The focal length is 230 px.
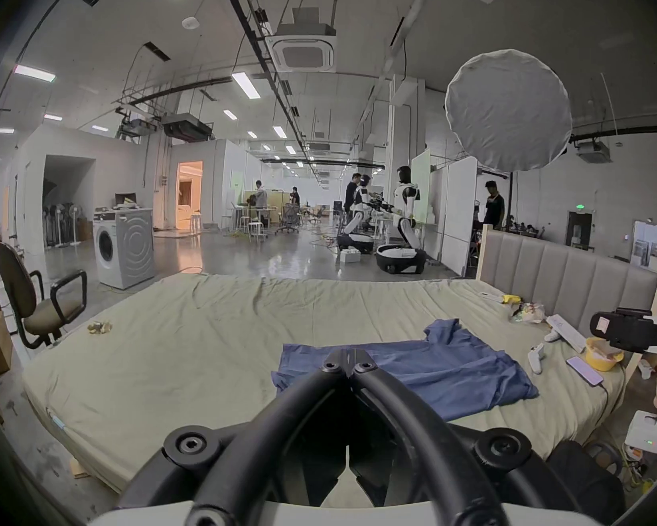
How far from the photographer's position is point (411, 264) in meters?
3.048

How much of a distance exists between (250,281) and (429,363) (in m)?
0.946

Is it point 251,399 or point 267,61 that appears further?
point 267,61

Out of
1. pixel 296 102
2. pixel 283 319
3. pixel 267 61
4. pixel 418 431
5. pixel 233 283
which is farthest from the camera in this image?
pixel 296 102

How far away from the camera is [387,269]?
3.158 meters

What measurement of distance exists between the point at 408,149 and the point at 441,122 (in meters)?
1.795

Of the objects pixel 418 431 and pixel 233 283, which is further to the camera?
pixel 233 283

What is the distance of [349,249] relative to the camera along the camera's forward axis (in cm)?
392.8

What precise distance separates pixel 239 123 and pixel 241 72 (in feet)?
13.555

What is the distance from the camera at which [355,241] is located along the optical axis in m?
4.219

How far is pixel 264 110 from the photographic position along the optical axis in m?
6.253

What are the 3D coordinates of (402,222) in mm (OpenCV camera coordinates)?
(1037, -575, 3050)

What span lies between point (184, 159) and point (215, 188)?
1.667 m

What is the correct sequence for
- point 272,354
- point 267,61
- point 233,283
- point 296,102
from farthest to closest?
point 296,102 > point 267,61 > point 233,283 > point 272,354

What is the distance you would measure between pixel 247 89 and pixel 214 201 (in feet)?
12.089

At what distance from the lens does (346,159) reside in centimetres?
747.1

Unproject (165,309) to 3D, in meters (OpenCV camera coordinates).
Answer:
(-0.660, 0.191, 0.763)

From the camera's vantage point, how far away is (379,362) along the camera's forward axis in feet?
1.871

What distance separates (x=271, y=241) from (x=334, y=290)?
4613mm

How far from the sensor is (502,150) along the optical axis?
41.19 inches

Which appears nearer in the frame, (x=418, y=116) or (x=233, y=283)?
(x=233, y=283)

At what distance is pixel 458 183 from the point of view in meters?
2.921

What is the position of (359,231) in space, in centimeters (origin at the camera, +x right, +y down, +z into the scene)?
(65.3, -66.8, 471.8)
